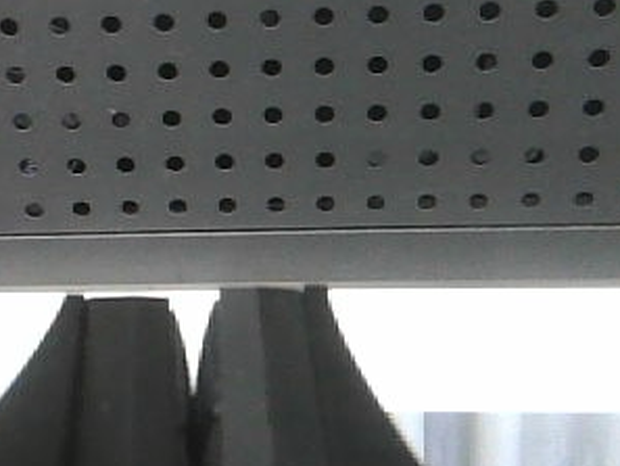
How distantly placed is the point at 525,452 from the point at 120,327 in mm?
1255

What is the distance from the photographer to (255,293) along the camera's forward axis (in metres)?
0.109

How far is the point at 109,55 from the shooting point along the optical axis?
0.308 m

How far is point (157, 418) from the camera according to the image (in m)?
0.090

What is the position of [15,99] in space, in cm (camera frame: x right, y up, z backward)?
(-9.2, 4.1, -31.4)

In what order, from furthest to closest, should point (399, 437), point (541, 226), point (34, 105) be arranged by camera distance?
point (541, 226) > point (34, 105) > point (399, 437)

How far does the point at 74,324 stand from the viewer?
0.102 metres

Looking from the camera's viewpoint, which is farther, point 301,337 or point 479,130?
point 479,130

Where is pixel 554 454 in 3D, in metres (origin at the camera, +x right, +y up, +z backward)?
(0.292, -0.264, -1.346)

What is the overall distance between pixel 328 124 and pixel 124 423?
0.782 ft

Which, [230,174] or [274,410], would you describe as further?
[230,174]

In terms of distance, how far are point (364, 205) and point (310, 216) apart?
1.8cm

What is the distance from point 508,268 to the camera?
1.149ft

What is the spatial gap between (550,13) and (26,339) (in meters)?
0.196

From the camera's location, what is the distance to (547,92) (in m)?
0.318

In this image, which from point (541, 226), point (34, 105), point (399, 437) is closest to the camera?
point (399, 437)

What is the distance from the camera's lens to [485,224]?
343mm

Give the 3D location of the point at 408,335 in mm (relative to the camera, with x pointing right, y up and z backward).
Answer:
(31, -32, -346)

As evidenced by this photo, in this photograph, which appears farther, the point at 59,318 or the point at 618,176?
the point at 618,176

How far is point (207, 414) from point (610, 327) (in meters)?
0.275

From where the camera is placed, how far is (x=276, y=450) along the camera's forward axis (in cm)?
8.6

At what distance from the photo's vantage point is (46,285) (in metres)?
0.351

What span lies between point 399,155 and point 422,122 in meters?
0.013
